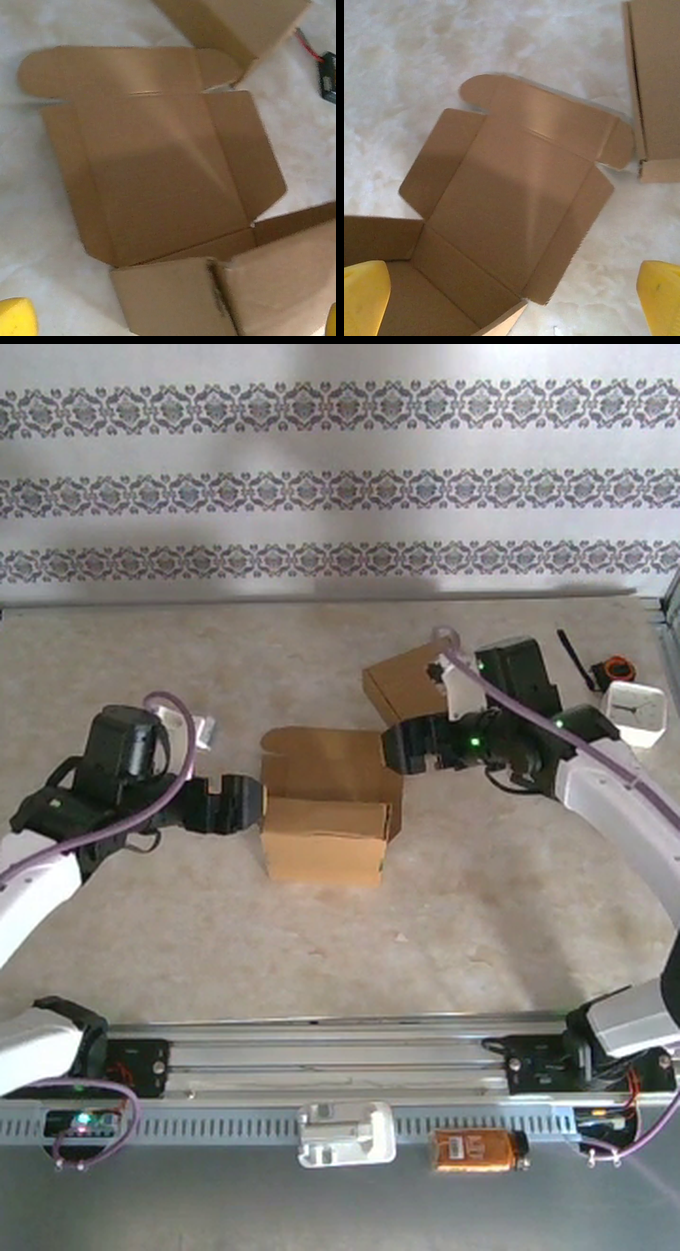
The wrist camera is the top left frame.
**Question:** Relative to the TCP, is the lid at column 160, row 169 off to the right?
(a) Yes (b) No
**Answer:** b

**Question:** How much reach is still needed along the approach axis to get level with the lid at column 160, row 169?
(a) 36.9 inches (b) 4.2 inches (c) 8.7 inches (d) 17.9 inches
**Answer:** c

